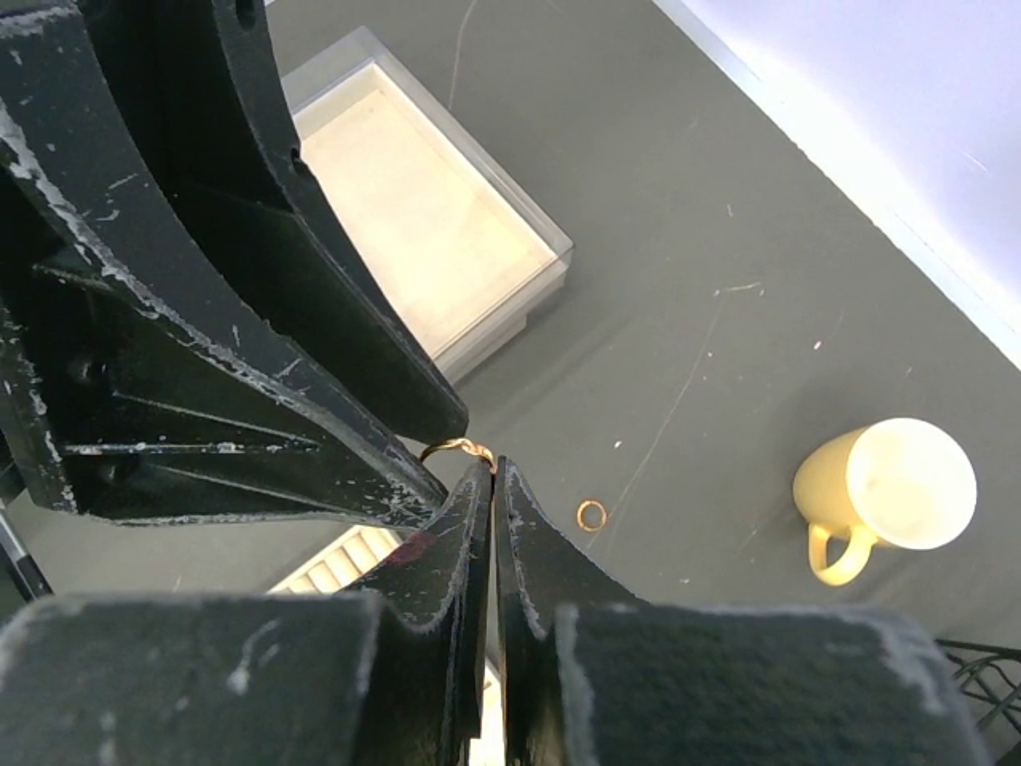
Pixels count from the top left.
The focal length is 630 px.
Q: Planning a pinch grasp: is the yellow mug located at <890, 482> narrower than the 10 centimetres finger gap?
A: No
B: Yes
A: B: Yes
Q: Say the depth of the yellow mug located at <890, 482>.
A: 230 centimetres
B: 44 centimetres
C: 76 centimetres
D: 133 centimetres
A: B: 44 centimetres
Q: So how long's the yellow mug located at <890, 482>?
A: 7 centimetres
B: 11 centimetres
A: B: 11 centimetres
